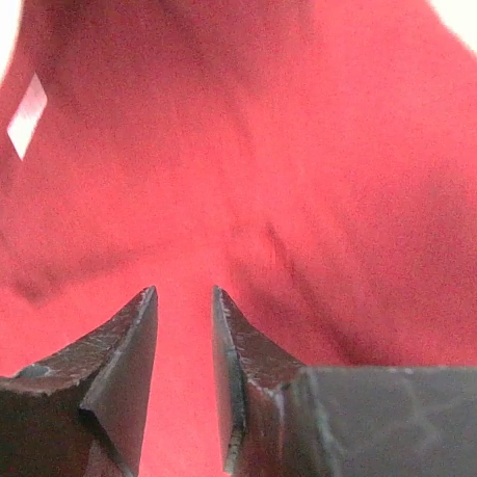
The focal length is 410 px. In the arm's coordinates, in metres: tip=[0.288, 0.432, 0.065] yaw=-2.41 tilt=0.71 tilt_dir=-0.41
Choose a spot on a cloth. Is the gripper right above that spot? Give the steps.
Cloth: at (310, 158)
Where the gripper would land: (221, 264)
Error right in the picture ≈ 0.038 m
Error up in the picture ≈ 0.048 m
Picture right, in the arm's axes = (cos(yaw), sin(yaw)) = (cos(-2.41), sin(-2.41)) = (-0.744, -0.668)
Picture up, in the arm's axes = (-sin(yaw), cos(yaw)) = (0.668, -0.744)
Move = error right * picture right + error up * picture up = 0.038 * (-0.744, -0.668) + 0.048 * (0.668, -0.744) = (0.004, -0.061) m
Goal = tip + move = (0.288, 0.432) + (0.004, -0.061) = (0.292, 0.371) m
Distance to move = sqrt(0.004^2 + (-0.061)^2) = 0.061 m
Lined up (within 0.02 m)? 0.061 >= 0.02, so no
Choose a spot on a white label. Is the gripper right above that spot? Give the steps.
White label: at (21, 127)
Where the gripper would land: (221, 264)
Error right in the picture ≈ -0.107 m
Error up in the picture ≈ 0.064 m
Picture right, in the arm's axes = (cos(yaw), sin(yaw)) = (cos(-2.41), sin(-2.41)) = (-0.744, -0.668)
Picture up, in the arm's axes = (-sin(yaw), cos(yaw)) = (0.668, -0.744)
Move = error right * picture right + error up * picture up = -0.107 * (-0.744, -0.668) + 0.064 * (0.668, -0.744) = (0.122, 0.024) m
Goal = tip + move = (0.288, 0.432) + (0.122, 0.024) = (0.410, 0.456) m
Distance to move = sqrt(0.122^2 + 0.024^2) = 0.124 m
Lined up (within 0.02 m)? 0.124 >= 0.02, so no
